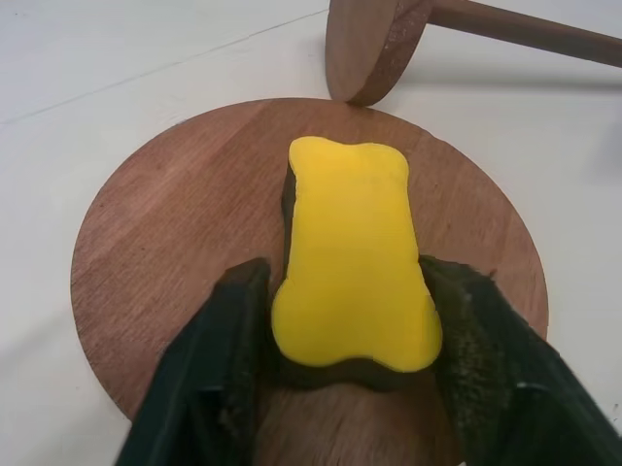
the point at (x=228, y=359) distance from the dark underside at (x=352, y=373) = 0.035 m
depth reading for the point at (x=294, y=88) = 0.193 m
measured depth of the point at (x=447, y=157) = 0.153 m
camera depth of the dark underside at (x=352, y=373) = 0.089 m
